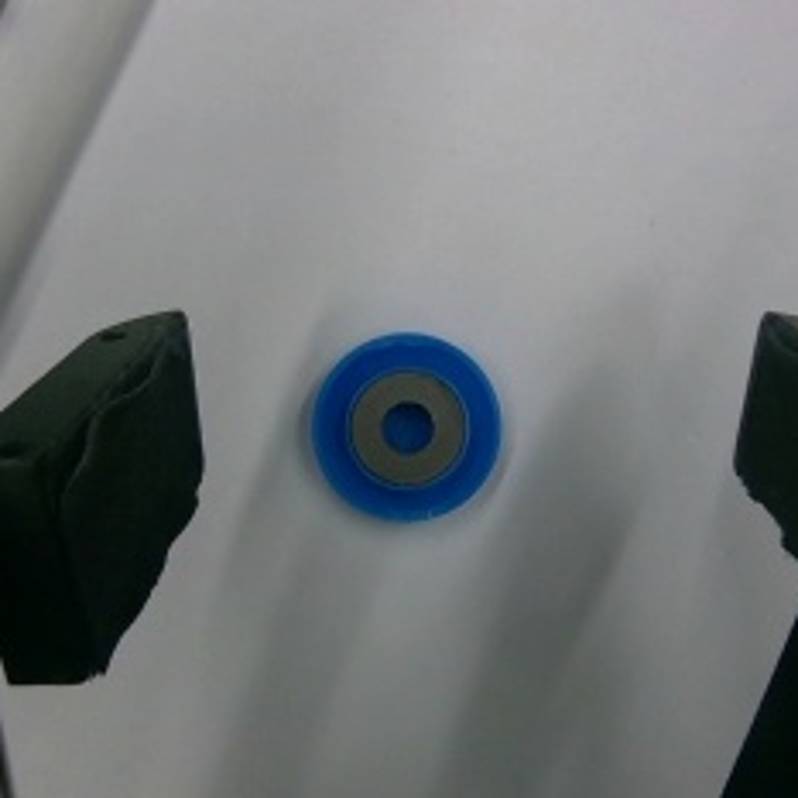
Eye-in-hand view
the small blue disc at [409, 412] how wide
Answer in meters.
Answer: 0.029 m
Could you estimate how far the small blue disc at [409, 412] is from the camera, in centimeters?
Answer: 11.9 cm
